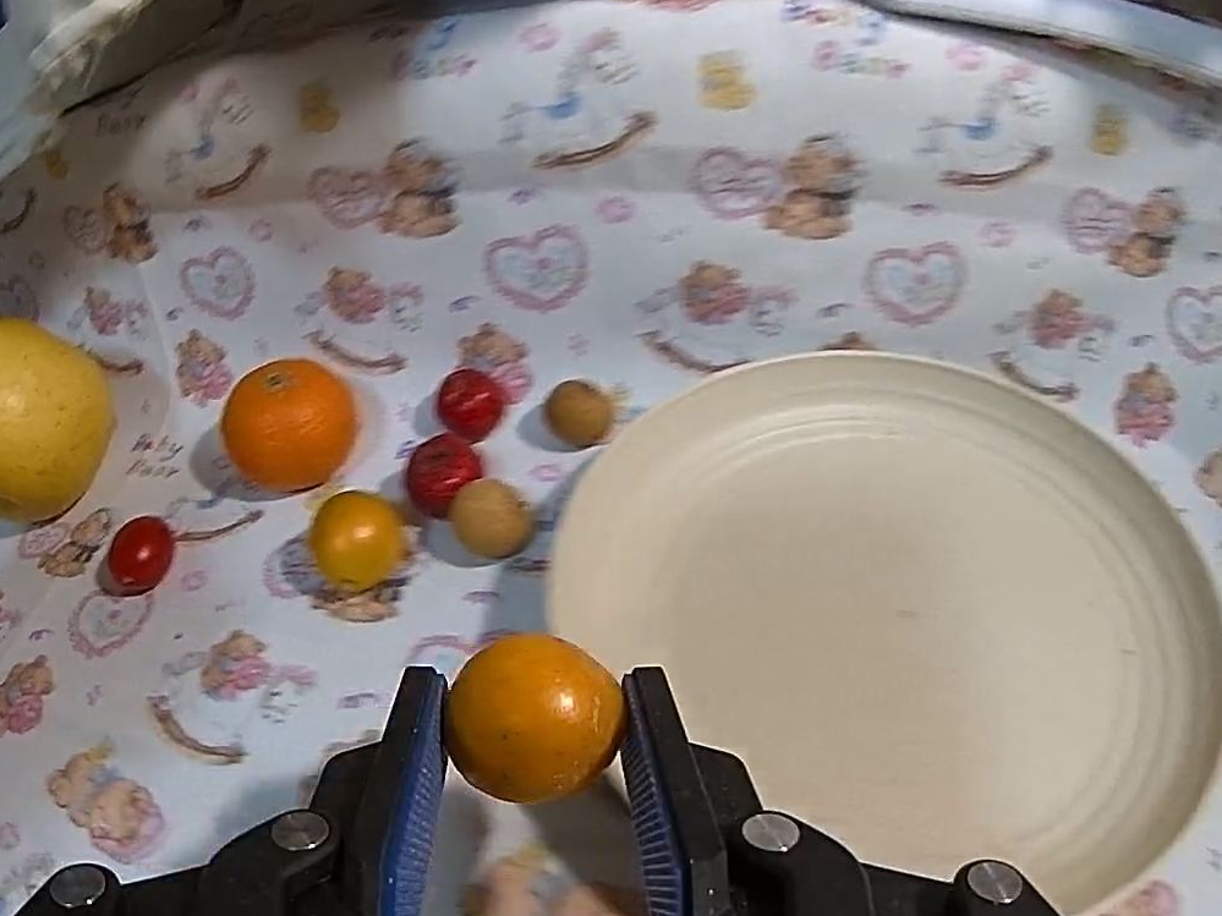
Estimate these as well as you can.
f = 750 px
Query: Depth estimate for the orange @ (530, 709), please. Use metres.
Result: 0.104
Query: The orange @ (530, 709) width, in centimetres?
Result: 2.6
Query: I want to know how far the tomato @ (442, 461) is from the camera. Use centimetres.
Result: 23.5
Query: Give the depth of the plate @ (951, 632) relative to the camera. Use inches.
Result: 7.1
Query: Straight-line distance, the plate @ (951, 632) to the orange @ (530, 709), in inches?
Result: 5.4
